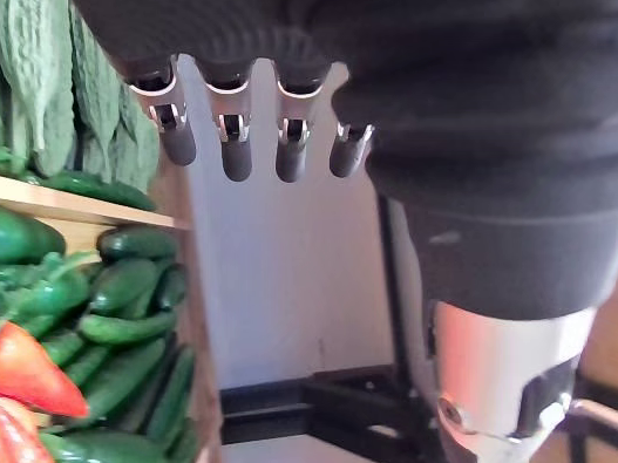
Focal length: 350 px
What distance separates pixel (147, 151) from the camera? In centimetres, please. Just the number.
54.4
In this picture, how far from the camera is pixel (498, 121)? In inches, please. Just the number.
1.9
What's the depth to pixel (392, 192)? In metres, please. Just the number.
0.065
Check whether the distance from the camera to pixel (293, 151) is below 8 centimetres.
No
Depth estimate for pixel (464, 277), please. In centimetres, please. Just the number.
6.2
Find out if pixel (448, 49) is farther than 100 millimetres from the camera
No
